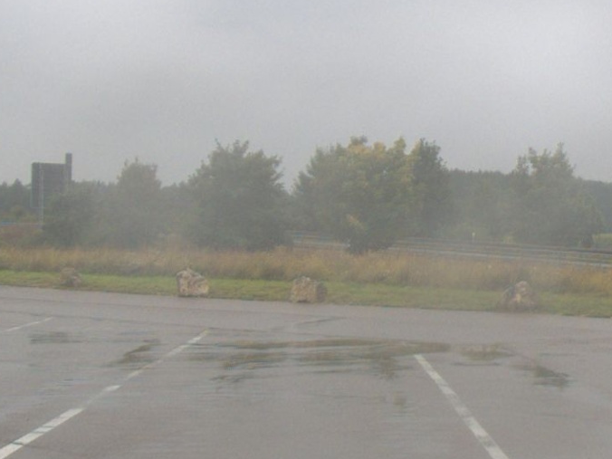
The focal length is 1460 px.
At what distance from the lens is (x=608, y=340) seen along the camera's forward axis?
23285 millimetres

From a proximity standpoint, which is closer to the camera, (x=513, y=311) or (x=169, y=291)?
(x=513, y=311)

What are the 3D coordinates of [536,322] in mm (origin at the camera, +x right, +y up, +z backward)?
(4419, -1710, -27892)

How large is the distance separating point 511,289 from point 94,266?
19348mm

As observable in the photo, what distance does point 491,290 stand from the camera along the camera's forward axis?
3532 centimetres

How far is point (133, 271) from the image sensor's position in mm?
45839

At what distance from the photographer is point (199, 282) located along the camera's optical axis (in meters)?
39.1

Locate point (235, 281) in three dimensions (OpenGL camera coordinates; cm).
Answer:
(-192, -137, -4122)

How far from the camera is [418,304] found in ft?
111

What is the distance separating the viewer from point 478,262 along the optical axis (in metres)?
41.4

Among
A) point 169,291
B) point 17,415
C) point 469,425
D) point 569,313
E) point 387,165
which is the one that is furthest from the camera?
point 387,165

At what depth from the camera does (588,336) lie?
79.5ft

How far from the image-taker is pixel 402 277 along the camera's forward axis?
38.0 m

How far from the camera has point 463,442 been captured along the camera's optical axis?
11304 mm

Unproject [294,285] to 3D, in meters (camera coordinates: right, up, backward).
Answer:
(-0.29, -1.42, -38.79)

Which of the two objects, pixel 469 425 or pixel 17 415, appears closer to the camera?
pixel 469 425

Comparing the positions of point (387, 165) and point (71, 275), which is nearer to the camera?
point (71, 275)

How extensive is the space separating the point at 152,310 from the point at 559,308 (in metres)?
9.30

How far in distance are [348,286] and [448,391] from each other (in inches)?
890

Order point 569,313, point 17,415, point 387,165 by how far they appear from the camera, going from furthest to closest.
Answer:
point 387,165
point 569,313
point 17,415

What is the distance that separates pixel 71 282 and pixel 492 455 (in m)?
33.9

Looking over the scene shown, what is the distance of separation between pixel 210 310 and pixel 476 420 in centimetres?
2106

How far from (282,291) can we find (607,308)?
1063 centimetres
